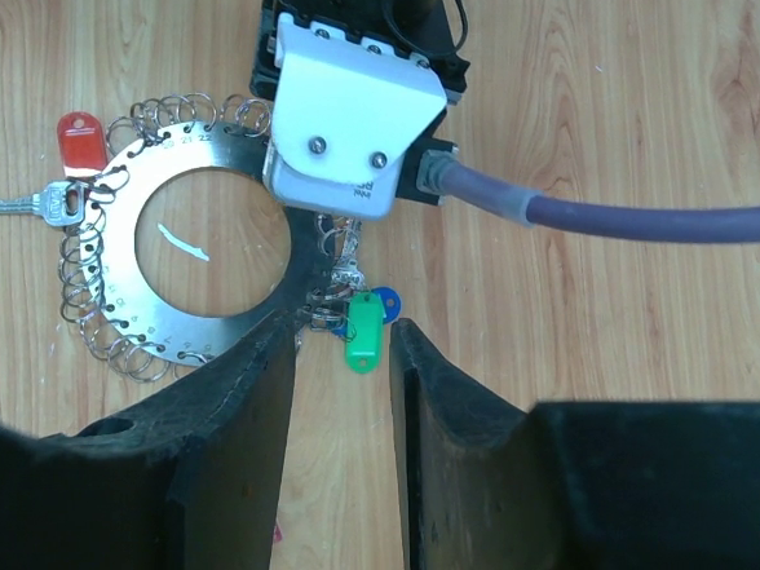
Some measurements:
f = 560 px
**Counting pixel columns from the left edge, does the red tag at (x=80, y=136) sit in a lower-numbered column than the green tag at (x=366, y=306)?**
yes

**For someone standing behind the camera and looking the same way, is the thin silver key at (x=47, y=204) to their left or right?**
left

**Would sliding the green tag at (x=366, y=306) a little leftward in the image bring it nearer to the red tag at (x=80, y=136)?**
yes

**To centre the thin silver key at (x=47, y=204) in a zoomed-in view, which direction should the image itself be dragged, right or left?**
right

